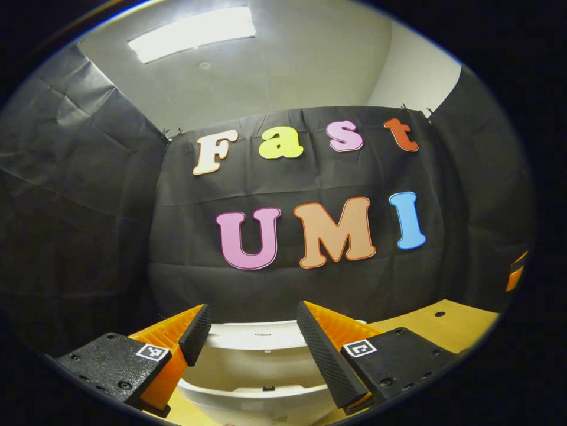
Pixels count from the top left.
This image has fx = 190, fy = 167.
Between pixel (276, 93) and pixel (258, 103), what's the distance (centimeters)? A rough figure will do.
About 24 cm, straight-line.
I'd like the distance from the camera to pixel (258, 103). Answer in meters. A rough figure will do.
Estimated at 1.70 m.
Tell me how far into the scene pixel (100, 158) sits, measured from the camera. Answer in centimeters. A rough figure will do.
43 cm from the camera.
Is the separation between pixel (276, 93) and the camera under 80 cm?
No
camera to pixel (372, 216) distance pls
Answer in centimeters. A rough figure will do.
Close to 74 cm.
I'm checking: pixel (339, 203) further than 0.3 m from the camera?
Yes
